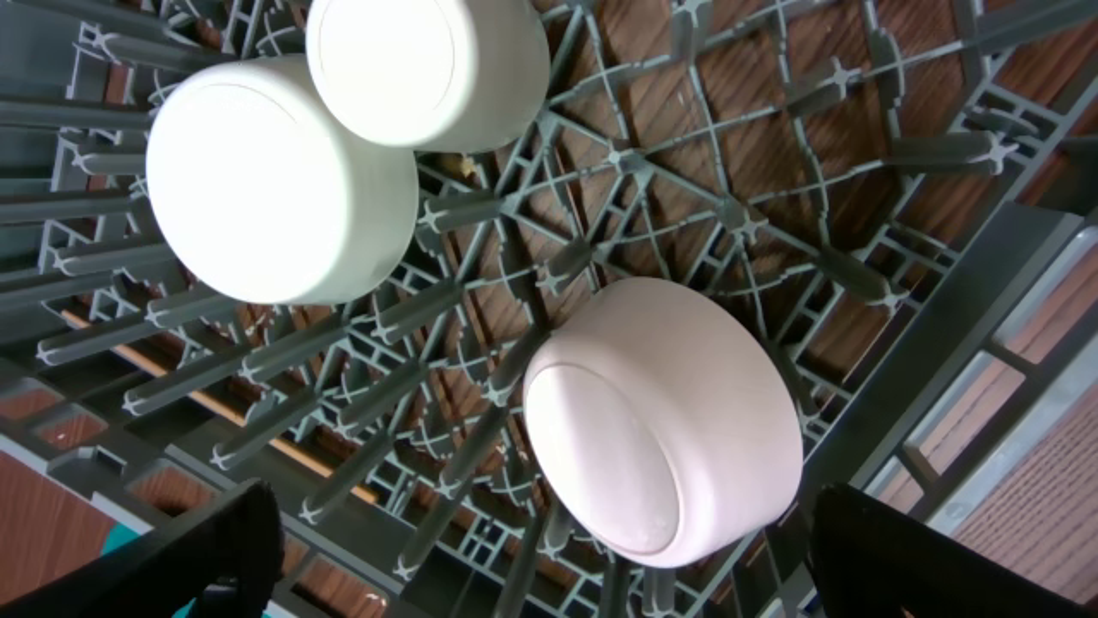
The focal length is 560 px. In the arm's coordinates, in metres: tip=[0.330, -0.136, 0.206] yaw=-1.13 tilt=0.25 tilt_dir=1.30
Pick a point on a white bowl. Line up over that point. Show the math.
White bowl: at (283, 198)
Spot straight below the gripper: (609, 314)
Gap right in the image ≈ -0.131 m
Gap up in the image ≈ 0.042 m
Image right, in the arm's axes = (cos(yaw), sin(yaw)) = (cos(-1.13), sin(-1.13)) = (0.427, -0.904)
Image up, in the arm's axes = (-sin(yaw), cos(yaw)) = (0.904, 0.427)
Move = gap right * image right + gap up * image up = -0.131 * (0.427, -0.904) + 0.042 * (0.904, 0.427) = (-0.018, 0.136) m
New position = tip + move = (0.330, -0.136) + (-0.018, 0.136) = (0.312, 0.000) m
Length of the move = sqrt((-0.018)^2 + 0.136^2) = 0.137 m
Already lined up (within 0.02 m)? 0.137 >= 0.02, so no
